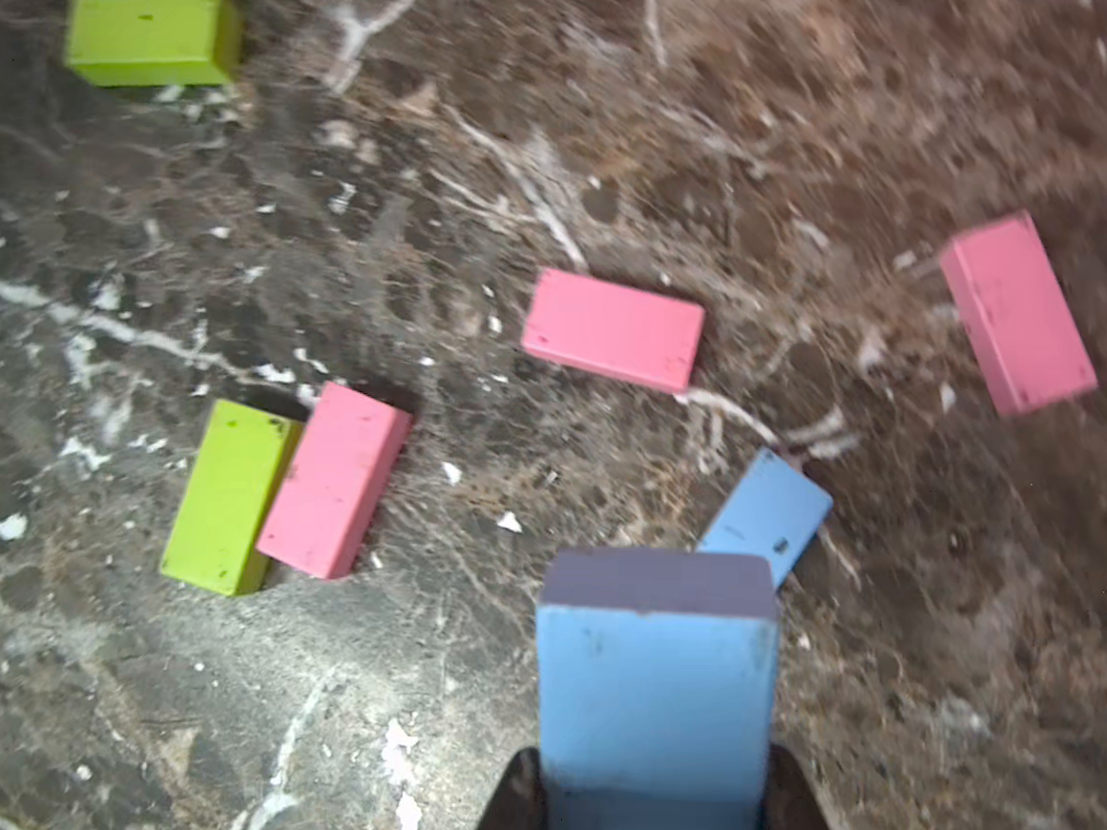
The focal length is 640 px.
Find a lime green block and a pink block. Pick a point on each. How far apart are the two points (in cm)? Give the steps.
Lime green block: at (245, 448), depth ≈ 22.7 cm
Pink block: at (996, 265), depth ≈ 22.2 cm
Difference in the image plane ≈ 26.9 cm
Depth difference = 22.7 − 22.2 = 0.5 cm
Straight-line distance = √(difference in the image plane² + depth difference²) = √(26.9² + 0.5²) = 26.9 cm
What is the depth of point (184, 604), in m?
0.235
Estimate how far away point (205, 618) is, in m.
0.235
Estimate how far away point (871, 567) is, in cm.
22.4
